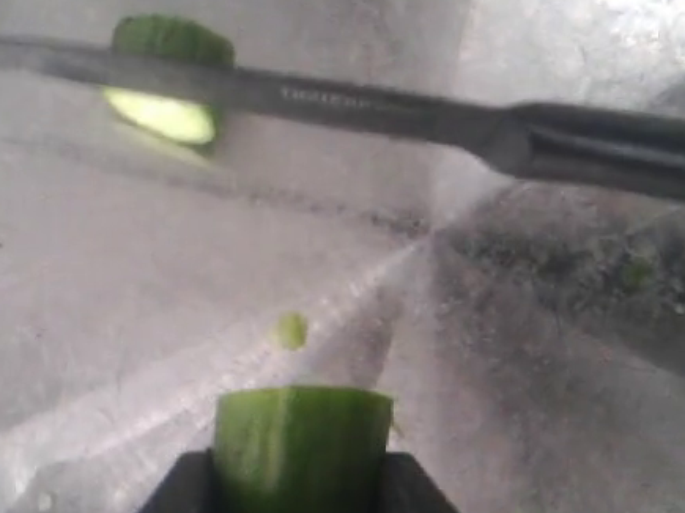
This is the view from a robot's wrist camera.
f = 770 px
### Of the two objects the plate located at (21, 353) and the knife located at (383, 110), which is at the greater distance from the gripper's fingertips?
knife

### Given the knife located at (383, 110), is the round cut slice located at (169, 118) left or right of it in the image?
left

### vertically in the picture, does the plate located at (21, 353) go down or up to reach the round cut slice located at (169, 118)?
up

